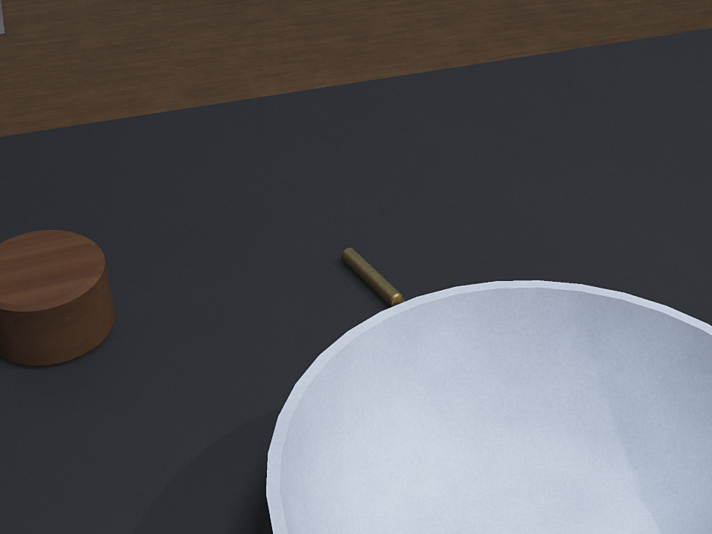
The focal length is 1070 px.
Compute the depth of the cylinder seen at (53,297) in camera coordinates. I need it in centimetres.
Roughly 31.0 centimetres.
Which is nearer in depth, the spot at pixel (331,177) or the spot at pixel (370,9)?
The spot at pixel (331,177) is nearer the lens.
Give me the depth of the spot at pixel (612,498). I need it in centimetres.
The depth is 27.8 centimetres.
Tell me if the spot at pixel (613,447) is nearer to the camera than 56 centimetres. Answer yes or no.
Yes
